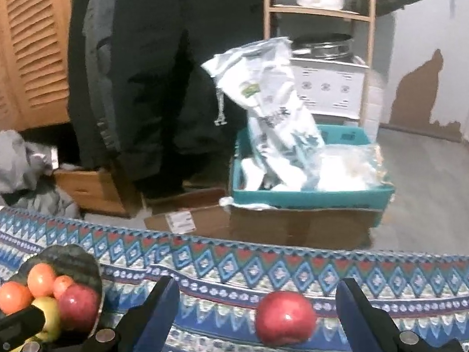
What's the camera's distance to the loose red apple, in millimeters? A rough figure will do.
~278 mm.
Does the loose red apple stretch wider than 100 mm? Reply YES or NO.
NO.
